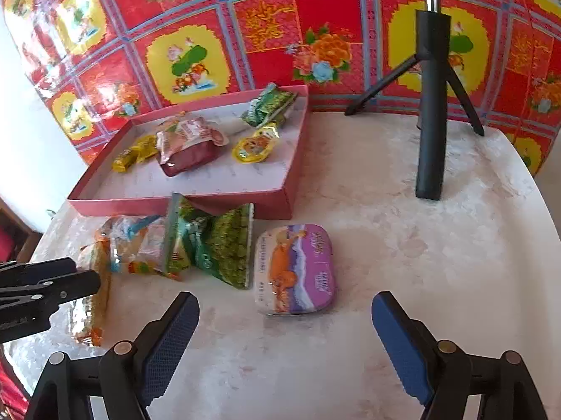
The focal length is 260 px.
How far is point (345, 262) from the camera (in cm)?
16.4
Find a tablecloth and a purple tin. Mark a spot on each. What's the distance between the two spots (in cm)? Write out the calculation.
Tablecloth: at (433, 278), depth ≈ 14.4 cm
Purple tin: at (294, 269), depth ≈ 14.9 cm
Offset in the image plane ≈ 9.0 cm
Depth offset = 14.9 - 14.4 = 0.5 cm
Total distance = sqrt(offset in the image plane^2 + depth offset^2) = sqrt(9.0^2 + 0.5^2) = 9.0 cm
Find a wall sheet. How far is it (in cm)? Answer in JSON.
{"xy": [268, 19], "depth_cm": 20.4}
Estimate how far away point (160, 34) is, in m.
0.220
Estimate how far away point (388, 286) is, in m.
0.148
